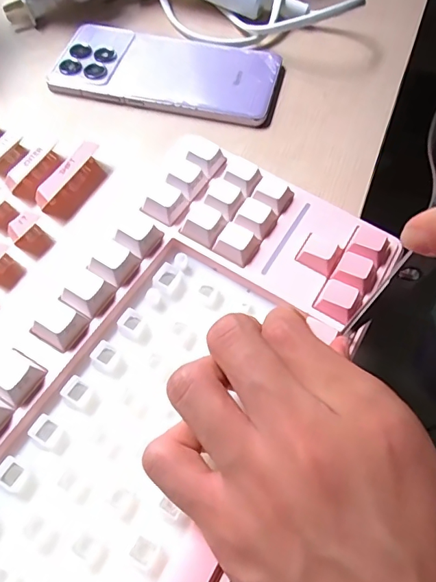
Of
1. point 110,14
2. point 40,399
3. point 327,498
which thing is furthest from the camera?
point 110,14

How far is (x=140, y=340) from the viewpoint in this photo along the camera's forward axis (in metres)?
0.21

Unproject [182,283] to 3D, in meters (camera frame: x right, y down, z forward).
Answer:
(-0.017, -0.004, 0.225)

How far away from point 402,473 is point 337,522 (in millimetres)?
24

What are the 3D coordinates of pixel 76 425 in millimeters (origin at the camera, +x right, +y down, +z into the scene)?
(-58, 55, 188)

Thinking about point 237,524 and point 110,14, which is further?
point 110,14

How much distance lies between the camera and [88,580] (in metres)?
0.16

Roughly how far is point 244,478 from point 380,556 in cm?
4.4

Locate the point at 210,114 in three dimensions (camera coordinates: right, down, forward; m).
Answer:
(-0.005, -0.117, 0.305)

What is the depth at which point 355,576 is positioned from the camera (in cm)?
13.2

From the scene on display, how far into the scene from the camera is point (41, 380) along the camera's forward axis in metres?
0.19

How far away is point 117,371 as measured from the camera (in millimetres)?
201

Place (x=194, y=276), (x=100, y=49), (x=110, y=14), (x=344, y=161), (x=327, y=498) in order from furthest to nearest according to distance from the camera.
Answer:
1. (x=110, y=14)
2. (x=100, y=49)
3. (x=344, y=161)
4. (x=194, y=276)
5. (x=327, y=498)

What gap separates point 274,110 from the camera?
0.31 meters

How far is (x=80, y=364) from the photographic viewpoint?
0.644 ft

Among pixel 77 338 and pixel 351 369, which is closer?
pixel 351 369

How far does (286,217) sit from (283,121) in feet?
0.34

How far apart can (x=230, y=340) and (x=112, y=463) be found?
0.07 m

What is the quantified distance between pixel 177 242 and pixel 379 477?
140 millimetres

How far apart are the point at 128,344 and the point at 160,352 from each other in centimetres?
1.5

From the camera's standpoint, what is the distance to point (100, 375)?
0.649 feet

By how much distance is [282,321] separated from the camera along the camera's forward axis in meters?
0.17
